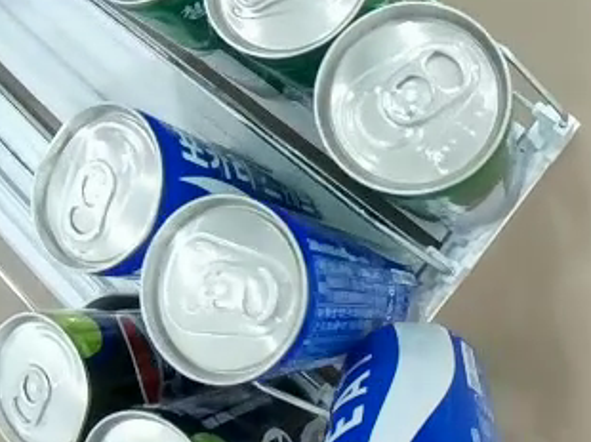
Given point column 464, row 2 and point column 328, row 92, the farther one from the lens is point column 464, row 2.
From the lens, point column 578, row 0 is about 0.30 metres away.
Subtracting the depth of point column 305, row 27 from that of point column 525, row 75 gives 0.11 metres.
The z-distance from the camera to point column 550, row 60 is 0.30 metres.
The vector from point column 525, row 75 to point column 40, row 223 has a length of 0.22 metres.
Going straight from point column 578, row 0 to point column 464, row 2 covers 0.06 metres.
